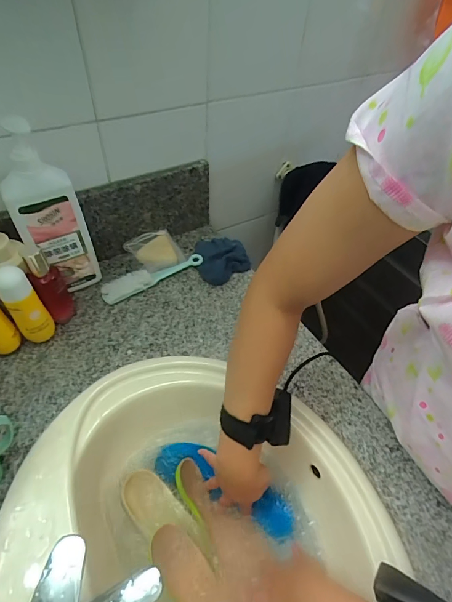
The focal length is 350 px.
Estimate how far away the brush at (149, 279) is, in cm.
69.0
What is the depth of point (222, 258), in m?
0.713
